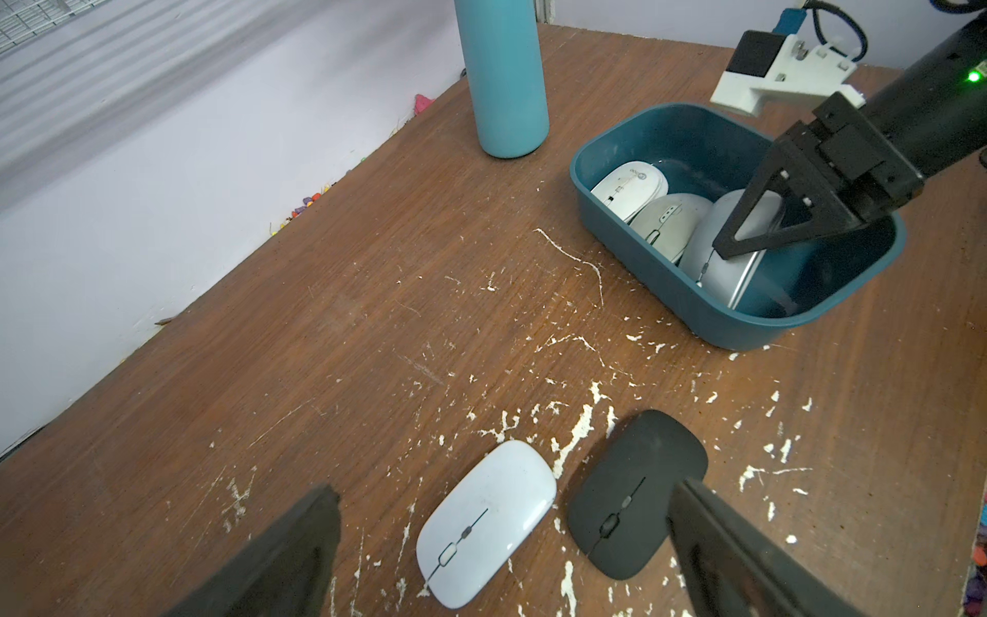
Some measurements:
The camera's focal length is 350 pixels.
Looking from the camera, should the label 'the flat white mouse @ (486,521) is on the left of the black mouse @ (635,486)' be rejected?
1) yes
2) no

2

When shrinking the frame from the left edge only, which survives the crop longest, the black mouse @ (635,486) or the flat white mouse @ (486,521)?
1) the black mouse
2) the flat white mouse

1

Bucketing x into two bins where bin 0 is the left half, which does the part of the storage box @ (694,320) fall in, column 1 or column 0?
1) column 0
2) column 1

2

